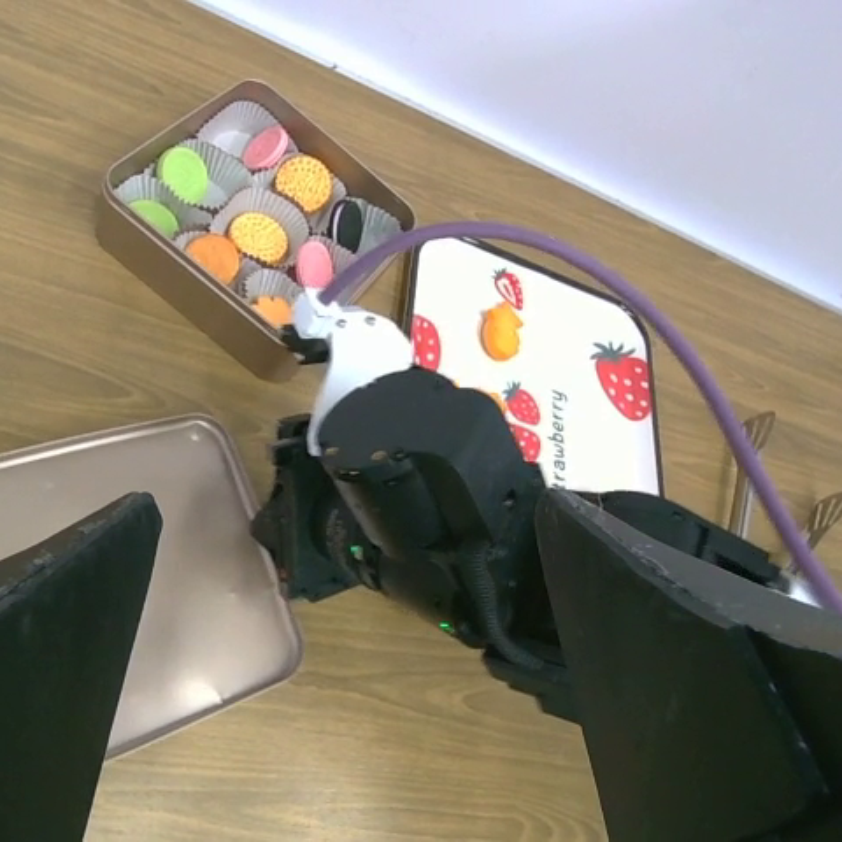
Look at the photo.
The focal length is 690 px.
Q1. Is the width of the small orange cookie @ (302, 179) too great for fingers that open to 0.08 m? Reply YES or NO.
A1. NO

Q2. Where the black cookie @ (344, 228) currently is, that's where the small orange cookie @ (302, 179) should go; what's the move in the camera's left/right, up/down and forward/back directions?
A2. right by 0.035 m, down by 0.042 m, back by 0.003 m

